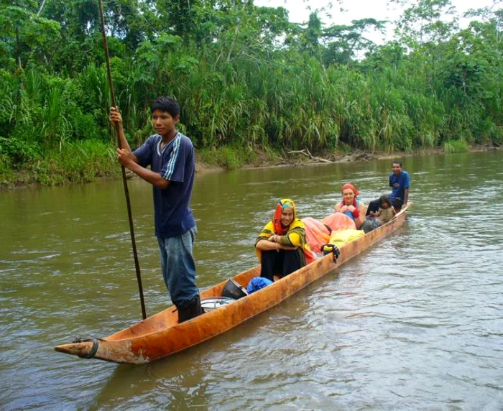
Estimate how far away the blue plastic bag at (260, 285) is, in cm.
503.9
